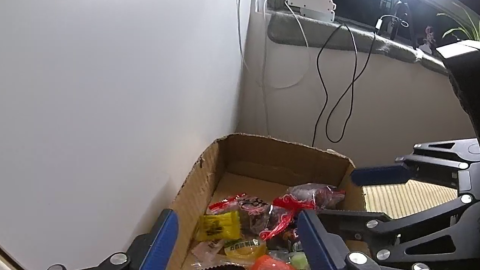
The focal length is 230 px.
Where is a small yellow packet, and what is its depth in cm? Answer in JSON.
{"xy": [224, 225], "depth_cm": 21.9}
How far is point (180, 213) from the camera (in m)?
0.201
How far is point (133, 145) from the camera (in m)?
0.179
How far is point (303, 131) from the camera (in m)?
0.677
